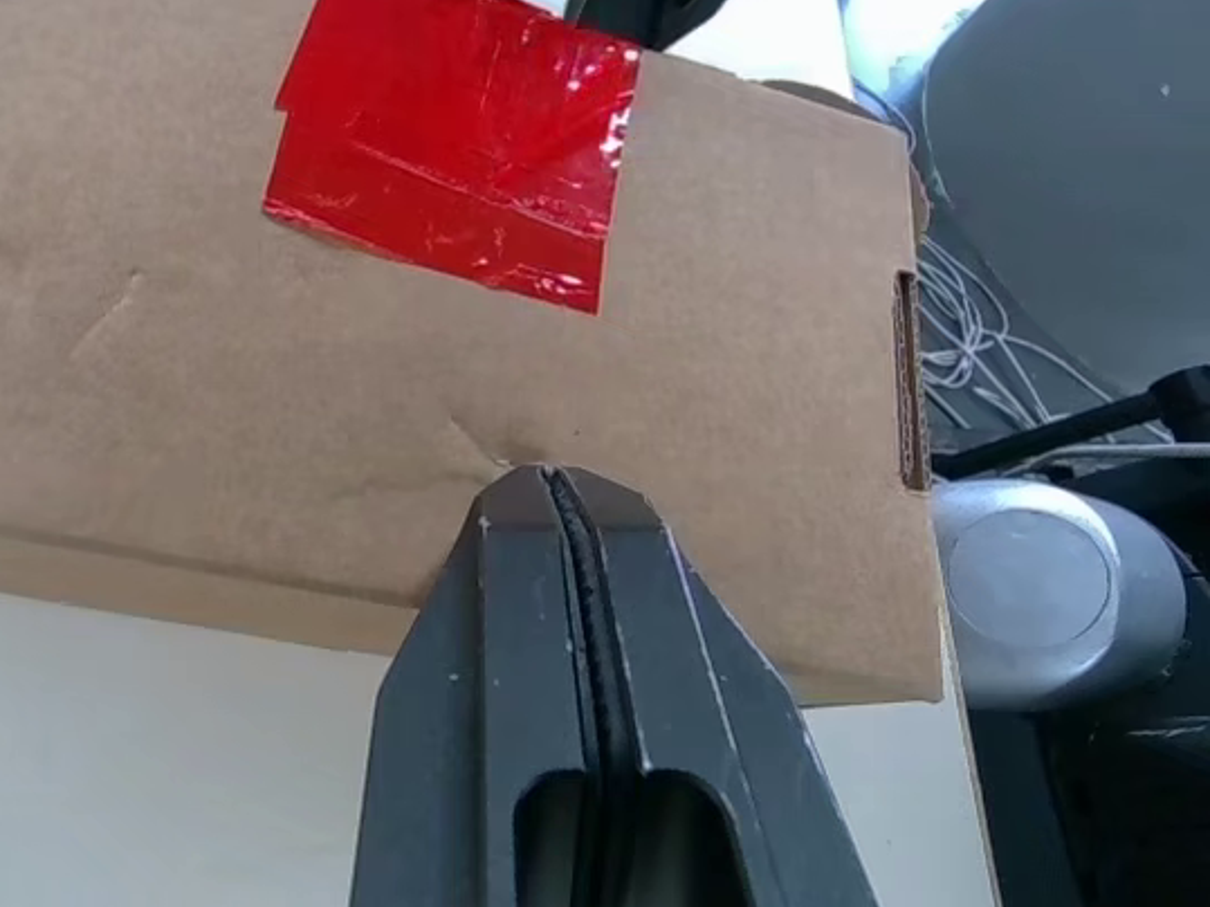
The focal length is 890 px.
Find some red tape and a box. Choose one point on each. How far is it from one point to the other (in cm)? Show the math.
Red tape: pixel (454, 133), depth ≈ 12.7 cm
Box: pixel (70, 378), depth ≈ 10.4 cm
Difference across the image ≈ 5.7 cm
Depth difference = 12.7 - 10.4 = 2.3 cm
Distance = √(difference across the image² + depth difference²) = √(5.7² + 2.3²) = 6.1 cm
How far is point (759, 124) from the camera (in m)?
0.141
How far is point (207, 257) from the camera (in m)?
0.113
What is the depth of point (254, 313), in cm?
11.1
